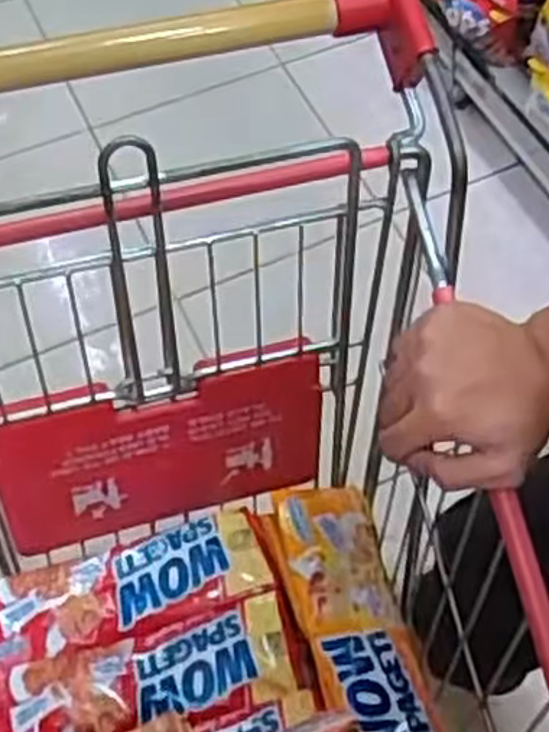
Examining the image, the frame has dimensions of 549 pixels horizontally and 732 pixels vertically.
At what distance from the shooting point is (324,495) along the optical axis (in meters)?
0.848

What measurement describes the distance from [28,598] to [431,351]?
0.421 m

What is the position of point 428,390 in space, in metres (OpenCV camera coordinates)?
(0.087, 0.011, 0.564)

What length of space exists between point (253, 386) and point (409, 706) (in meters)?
0.265

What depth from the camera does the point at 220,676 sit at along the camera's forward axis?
2.600ft

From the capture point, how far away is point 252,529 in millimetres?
855

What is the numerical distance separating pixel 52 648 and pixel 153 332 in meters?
0.275

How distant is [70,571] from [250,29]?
1.557 feet

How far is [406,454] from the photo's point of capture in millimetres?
583

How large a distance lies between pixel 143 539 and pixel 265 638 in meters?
0.127

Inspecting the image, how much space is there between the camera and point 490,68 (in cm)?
170.2

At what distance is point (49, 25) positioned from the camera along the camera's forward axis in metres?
1.996

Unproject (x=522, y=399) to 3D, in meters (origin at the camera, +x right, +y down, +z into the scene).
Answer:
(0.139, 0.016, 0.558)

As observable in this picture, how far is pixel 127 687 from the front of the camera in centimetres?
78.0

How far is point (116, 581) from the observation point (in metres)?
0.825

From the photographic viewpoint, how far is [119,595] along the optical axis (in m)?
0.821

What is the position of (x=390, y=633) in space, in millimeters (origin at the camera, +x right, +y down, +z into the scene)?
(89, 203, 810)
